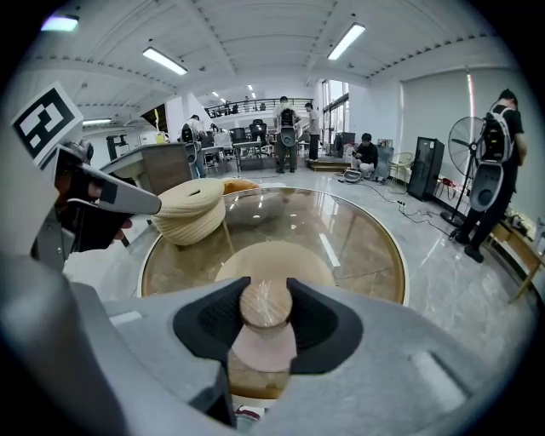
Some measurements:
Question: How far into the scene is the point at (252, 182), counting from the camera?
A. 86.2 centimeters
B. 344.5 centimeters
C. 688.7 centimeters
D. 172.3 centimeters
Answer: A

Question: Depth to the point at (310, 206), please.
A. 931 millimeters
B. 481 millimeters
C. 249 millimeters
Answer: B

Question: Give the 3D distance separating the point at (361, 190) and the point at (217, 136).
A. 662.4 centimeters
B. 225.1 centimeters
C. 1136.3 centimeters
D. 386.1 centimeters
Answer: D

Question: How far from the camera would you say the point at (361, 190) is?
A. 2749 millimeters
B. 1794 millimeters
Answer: B

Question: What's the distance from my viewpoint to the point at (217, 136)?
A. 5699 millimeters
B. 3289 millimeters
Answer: B

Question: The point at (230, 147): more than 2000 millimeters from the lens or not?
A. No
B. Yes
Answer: B

